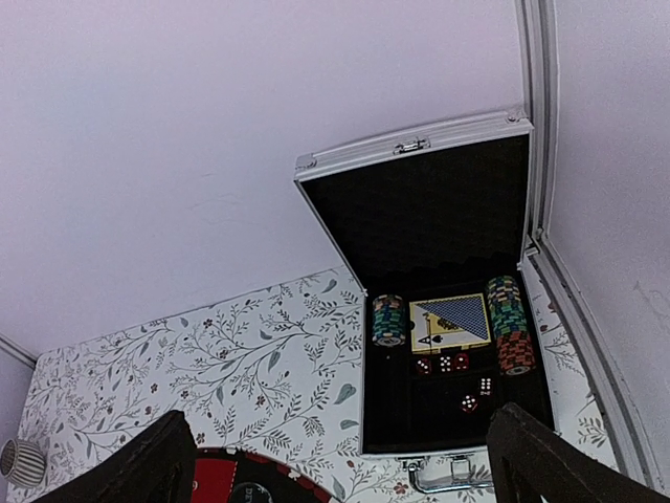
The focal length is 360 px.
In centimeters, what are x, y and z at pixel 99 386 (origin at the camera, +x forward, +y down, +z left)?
(54.4, 25.9, 45.1)

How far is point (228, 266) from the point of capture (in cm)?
51.5

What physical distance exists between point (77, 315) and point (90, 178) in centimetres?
36.3

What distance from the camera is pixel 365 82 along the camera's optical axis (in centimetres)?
33.6

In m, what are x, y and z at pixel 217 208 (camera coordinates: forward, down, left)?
(0.434, -0.053, 0.151)

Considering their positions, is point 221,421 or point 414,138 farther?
point 221,421

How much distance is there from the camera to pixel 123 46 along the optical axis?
0.271 metres

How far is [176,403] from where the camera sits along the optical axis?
1.543 feet

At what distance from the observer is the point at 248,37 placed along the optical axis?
0.290 meters

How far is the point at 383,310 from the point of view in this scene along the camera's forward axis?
1.349 feet

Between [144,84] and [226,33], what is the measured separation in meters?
0.102

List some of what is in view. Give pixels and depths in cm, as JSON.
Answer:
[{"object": "bench", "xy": [209, 367], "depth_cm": 49.6}, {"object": "open case", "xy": [440, 210], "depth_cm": 33.6}]

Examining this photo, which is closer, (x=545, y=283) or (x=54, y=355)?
(x=545, y=283)

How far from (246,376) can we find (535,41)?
1.780 feet

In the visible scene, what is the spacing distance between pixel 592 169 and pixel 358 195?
259 mm

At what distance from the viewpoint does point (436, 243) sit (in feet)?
1.253

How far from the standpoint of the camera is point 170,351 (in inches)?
21.34

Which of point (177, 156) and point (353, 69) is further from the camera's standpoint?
point (177, 156)
